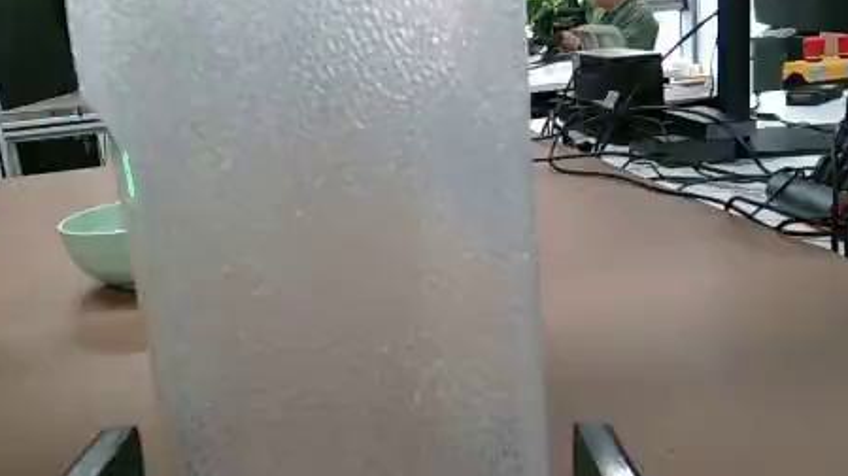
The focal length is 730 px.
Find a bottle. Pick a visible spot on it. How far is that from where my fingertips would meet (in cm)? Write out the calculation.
Where the fingertips would meet: pixel (364, 433), depth ≈ 15.6 cm
Bottle: pixel (329, 195), depth ≈ 11.9 cm
Ahead = object depth - fingertip depth = 11.9 - 15.6 = -3.7 cm
Right of the fingertips ≈ -0.4 cm
Down from the fingertips ≈ -5.2 cm
Total distance = √(ahead² + right² + down²) = √((-3.7)² + (-0.4)² + (-5.2)²) = 6.4 cm
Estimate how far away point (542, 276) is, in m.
0.543
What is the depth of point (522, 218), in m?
0.137
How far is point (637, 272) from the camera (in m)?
0.527
